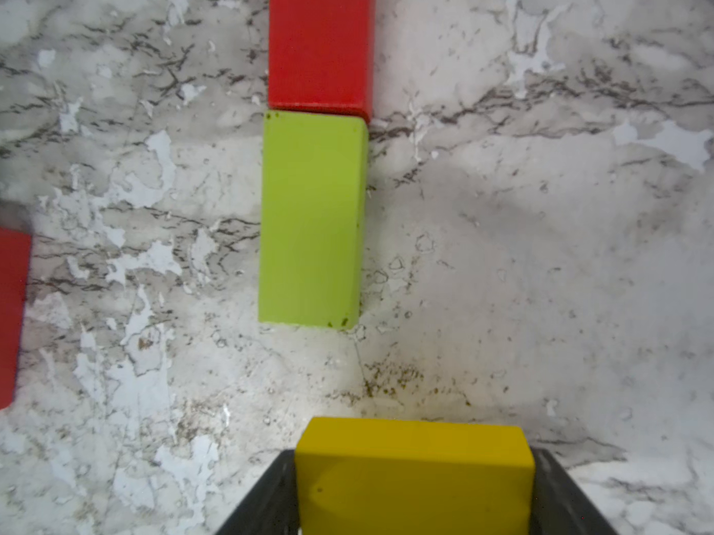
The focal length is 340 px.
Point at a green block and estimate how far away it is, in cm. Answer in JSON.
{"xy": [316, 147], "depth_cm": 10.3}
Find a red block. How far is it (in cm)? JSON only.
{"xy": [322, 4], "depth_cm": 9.9}
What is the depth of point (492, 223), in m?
0.117
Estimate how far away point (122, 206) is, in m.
0.120
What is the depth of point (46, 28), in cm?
11.5
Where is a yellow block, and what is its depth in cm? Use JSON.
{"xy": [404, 488], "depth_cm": 8.4}
